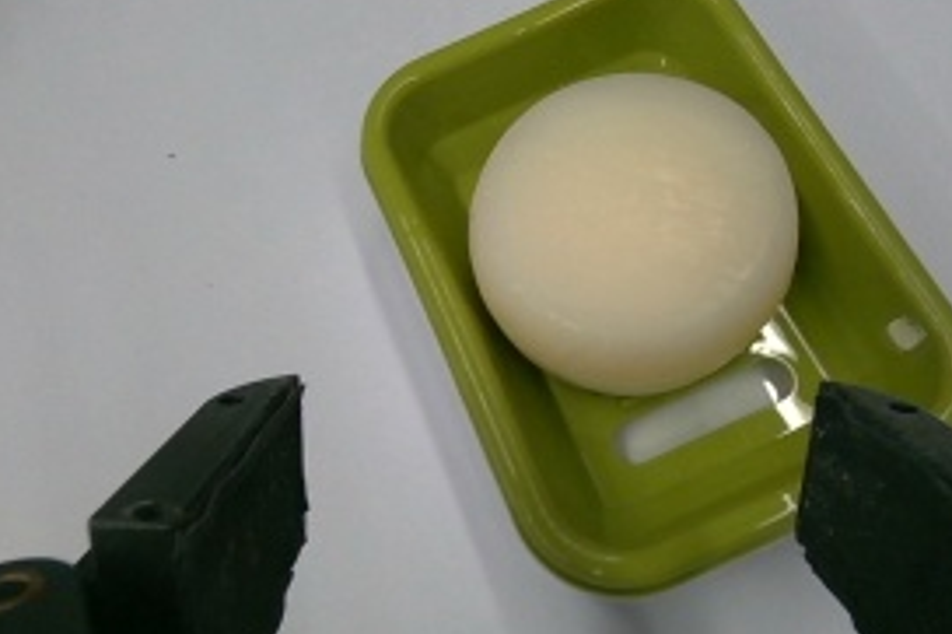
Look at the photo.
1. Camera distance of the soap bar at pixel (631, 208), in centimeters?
I'd estimate 14.3cm.
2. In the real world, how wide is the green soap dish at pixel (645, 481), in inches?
I'd estimate 3.6in.
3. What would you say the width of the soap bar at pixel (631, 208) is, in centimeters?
Somewhere near 6.4cm.
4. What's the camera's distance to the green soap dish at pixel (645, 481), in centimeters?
The camera is 16.9cm from the green soap dish at pixel (645, 481).
